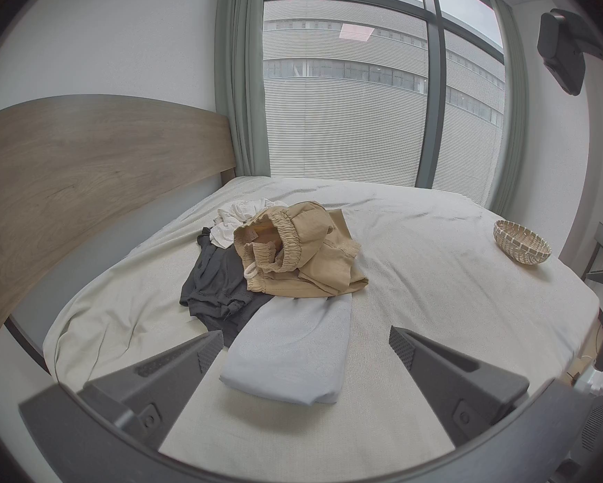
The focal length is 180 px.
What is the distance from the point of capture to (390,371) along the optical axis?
0.655 feet

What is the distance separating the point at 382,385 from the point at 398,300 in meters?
0.174

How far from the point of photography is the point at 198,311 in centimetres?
24.5

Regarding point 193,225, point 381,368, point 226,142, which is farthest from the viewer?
point 226,142

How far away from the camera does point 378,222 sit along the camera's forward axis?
0.618 meters

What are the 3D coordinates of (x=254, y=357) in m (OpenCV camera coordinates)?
(-0.053, 0.130, 0.176)

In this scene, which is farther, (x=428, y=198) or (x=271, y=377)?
(x=428, y=198)

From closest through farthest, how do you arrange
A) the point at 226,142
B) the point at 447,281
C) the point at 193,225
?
the point at 447,281 < the point at 193,225 < the point at 226,142

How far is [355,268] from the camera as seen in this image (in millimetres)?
372

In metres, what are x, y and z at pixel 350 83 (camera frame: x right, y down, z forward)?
(0.380, -1.227, 1.087)

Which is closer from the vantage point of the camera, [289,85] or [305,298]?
[305,298]

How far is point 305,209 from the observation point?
0.310 m

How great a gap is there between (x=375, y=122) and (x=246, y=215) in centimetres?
137.1

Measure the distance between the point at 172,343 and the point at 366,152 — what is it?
64.00 inches

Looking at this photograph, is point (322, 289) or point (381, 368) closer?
point (381, 368)

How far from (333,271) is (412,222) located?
0.513 m

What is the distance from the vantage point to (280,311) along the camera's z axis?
0.252 meters

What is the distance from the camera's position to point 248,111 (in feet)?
3.458

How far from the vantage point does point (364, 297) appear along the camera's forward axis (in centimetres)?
32.8

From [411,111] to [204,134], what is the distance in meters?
1.570

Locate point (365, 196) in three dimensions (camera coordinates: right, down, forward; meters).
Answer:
(0.344, -0.245, 0.923)

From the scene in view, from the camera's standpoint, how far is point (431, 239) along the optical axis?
520 millimetres

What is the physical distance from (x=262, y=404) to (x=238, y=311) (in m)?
0.129
